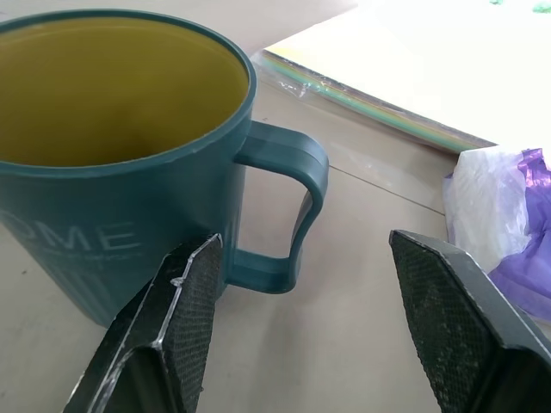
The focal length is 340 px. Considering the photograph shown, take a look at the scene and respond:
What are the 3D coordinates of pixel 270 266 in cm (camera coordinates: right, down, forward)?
(0.0, 2.4, 13.6)

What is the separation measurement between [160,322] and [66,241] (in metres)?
0.04

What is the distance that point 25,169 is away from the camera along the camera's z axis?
65mm

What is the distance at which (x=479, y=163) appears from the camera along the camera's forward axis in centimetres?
17.2

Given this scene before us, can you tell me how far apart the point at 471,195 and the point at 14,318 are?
0.694 feet

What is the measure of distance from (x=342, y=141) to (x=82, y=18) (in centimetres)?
16.9

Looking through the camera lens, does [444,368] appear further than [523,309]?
No

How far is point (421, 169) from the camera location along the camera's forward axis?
221mm

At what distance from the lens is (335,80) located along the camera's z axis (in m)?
0.27

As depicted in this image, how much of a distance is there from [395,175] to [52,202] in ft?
0.63

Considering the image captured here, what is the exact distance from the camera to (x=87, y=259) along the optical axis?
87 mm

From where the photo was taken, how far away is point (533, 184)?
149 millimetres

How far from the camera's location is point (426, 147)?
9.29 inches

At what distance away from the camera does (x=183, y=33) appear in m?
0.11

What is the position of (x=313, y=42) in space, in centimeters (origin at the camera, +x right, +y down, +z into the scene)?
(3.9, -14.7, 30.2)

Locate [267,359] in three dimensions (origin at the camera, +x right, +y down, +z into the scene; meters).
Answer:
(-0.001, 0.059, 0.129)

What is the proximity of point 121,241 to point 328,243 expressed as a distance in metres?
0.11

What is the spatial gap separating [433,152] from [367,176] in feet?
0.20

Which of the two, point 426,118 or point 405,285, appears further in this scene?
point 426,118

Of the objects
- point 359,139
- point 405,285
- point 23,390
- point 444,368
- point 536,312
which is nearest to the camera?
point 444,368

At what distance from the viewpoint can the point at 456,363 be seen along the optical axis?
66mm

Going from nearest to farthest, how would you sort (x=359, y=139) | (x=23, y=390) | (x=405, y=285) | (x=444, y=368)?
(x=444, y=368) → (x=405, y=285) → (x=23, y=390) → (x=359, y=139)

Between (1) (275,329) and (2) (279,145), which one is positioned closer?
(2) (279,145)
